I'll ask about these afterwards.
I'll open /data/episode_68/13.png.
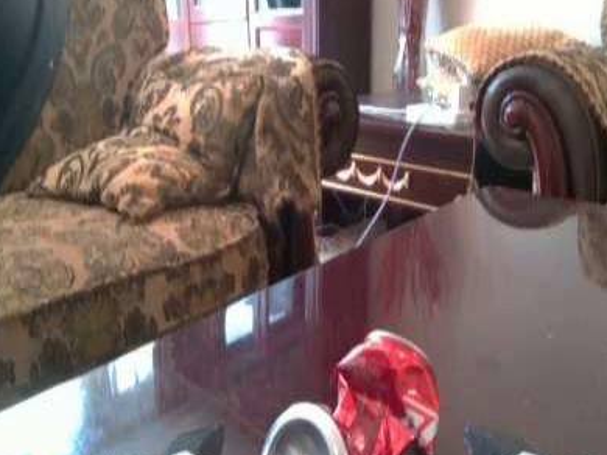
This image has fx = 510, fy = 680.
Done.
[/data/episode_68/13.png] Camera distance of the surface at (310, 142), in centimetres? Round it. Approximately 108 cm.
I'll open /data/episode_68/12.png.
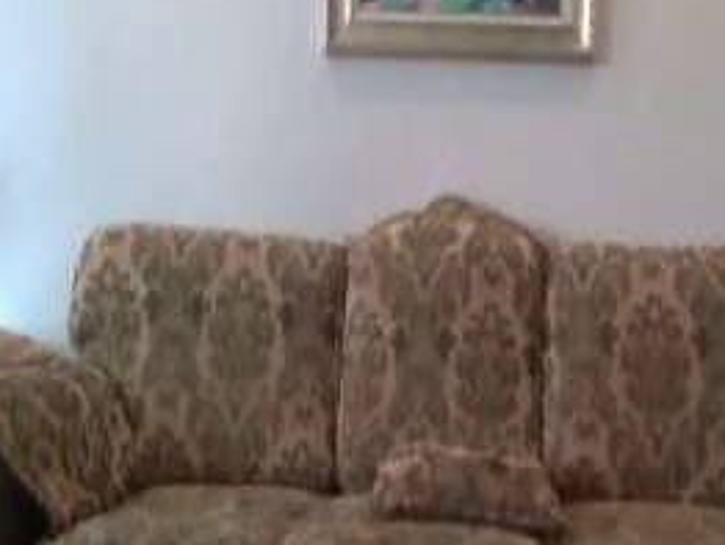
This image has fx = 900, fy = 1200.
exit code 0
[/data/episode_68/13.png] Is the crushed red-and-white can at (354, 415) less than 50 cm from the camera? Yes.
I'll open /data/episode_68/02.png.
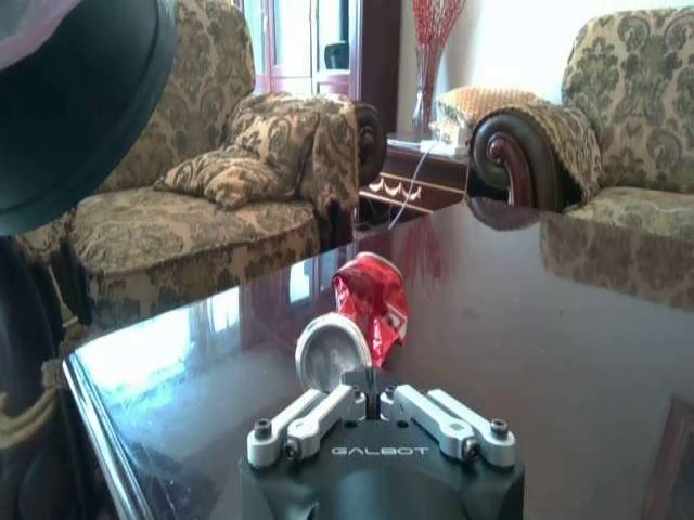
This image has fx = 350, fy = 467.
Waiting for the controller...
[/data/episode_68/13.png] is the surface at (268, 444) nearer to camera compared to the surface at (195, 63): Yes.
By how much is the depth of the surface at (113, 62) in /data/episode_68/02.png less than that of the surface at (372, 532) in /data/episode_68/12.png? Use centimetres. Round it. 157 cm.
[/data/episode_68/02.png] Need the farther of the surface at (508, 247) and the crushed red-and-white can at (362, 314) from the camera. The surface at (508, 247).
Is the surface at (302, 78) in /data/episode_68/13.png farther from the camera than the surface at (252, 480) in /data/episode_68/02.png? Yes.
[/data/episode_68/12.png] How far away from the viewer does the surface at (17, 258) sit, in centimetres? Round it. Approximately 288 cm.
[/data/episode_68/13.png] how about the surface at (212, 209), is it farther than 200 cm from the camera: No.
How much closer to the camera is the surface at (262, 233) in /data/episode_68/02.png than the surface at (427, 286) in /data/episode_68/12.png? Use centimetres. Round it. 152 cm.
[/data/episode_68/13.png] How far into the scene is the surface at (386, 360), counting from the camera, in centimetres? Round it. Approximately 29 cm.
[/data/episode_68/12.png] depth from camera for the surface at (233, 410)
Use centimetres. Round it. Approximately 240 cm.
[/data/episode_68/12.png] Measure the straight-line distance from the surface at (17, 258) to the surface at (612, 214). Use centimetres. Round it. Approximately 179 cm.
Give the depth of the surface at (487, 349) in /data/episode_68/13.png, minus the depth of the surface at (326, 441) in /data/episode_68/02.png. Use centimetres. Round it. 29 cm.
